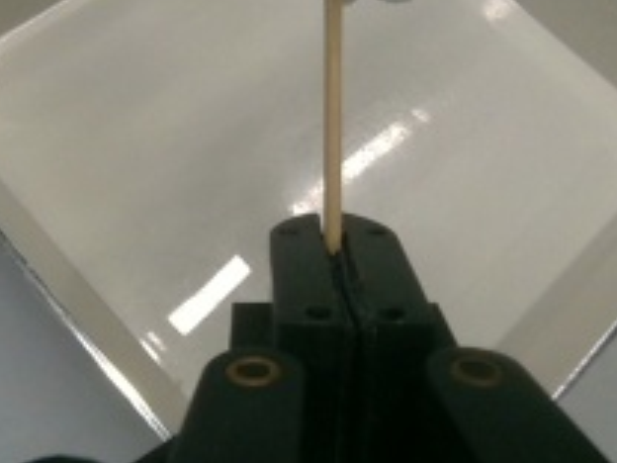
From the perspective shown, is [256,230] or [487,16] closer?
[256,230]

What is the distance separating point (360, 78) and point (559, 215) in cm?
5.8

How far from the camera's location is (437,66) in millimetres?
167

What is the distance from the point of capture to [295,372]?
2.82 inches

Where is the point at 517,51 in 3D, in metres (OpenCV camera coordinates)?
(0.055, -0.047, 0.173)

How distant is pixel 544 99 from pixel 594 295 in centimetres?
5.2

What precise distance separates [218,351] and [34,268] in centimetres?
4.0

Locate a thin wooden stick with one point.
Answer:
(333,114)

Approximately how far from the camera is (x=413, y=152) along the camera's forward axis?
15.7 centimetres

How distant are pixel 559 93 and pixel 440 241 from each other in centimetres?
5.5

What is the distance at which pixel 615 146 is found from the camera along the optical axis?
0.167m

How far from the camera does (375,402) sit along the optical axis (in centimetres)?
7.9

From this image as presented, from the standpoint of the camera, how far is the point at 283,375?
0.071 meters

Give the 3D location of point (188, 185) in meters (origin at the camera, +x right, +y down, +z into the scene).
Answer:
(-0.027, -0.010, 0.143)

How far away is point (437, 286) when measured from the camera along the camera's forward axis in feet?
0.476

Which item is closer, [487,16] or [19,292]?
[19,292]

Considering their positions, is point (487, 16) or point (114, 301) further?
point (487, 16)

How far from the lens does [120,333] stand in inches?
4.99
